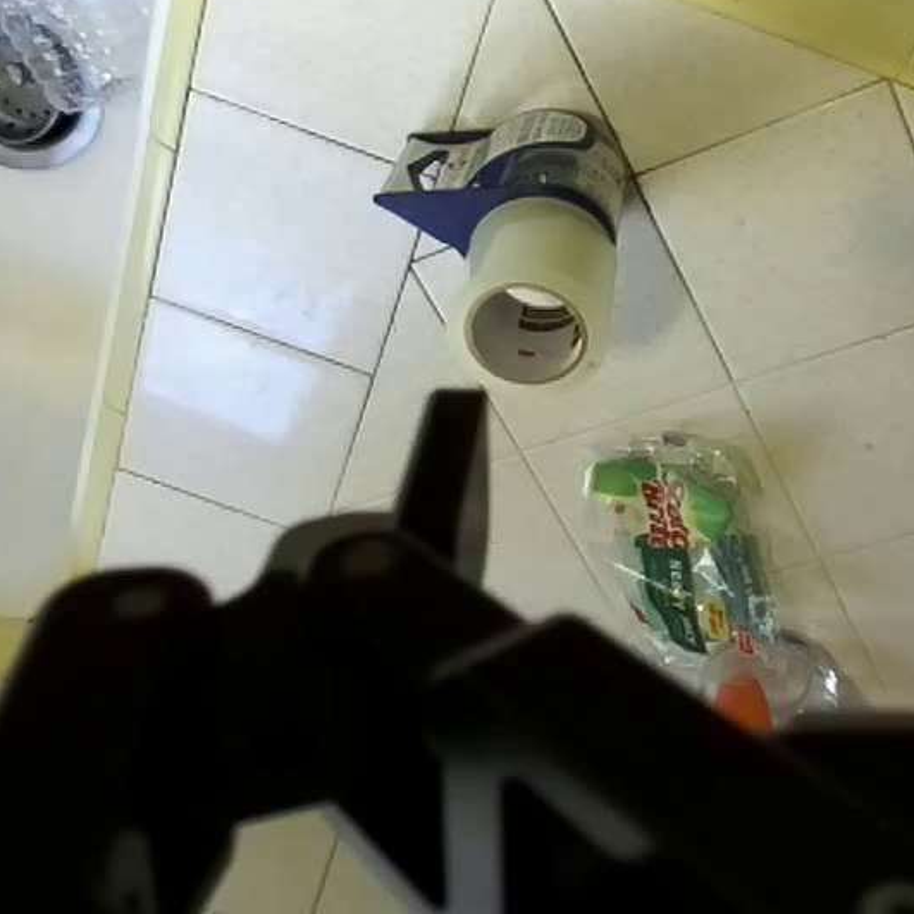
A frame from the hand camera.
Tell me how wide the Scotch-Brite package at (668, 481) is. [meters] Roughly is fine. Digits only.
0.07
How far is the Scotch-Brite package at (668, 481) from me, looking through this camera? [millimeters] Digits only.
570
